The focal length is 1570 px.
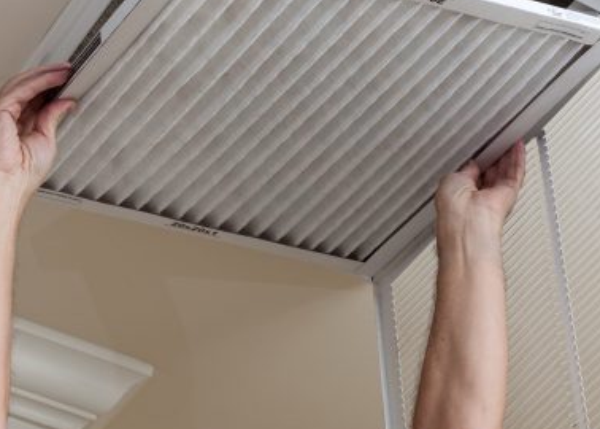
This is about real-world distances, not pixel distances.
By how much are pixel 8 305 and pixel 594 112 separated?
586 millimetres

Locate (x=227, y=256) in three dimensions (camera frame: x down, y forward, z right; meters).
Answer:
(0.05, 1.80, -0.08)

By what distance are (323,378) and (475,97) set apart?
58cm

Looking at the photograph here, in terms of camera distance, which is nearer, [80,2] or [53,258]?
[80,2]

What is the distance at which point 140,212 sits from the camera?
5.21ft

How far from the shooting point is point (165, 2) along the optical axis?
1341 mm

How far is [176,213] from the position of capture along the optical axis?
1.60 m

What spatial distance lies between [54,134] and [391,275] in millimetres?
426

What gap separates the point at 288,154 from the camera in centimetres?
153

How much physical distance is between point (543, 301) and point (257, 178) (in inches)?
12.5

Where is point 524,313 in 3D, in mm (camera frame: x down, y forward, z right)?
(103, 1636, 233)

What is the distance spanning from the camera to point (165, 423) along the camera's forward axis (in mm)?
2075

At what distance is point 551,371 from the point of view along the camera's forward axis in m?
1.63

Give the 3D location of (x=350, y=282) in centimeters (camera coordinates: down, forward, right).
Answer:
(8, 182, 6)

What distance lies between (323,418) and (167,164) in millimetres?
606

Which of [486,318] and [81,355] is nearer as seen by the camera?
[486,318]

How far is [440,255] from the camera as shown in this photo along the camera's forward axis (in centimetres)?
155

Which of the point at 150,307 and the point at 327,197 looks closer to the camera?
the point at 327,197

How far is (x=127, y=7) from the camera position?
4.46 ft

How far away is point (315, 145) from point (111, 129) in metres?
0.20

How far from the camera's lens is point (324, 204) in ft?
5.29
